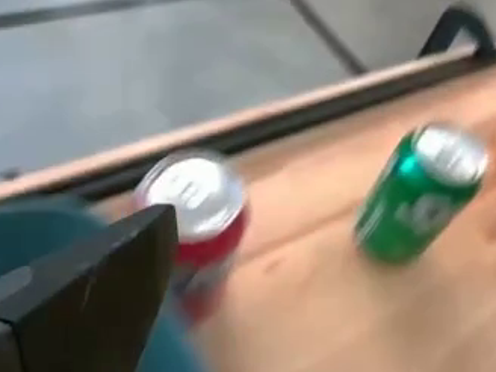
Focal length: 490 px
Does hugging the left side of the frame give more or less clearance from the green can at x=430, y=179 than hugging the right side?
more

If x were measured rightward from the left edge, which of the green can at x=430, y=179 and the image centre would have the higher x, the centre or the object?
the object

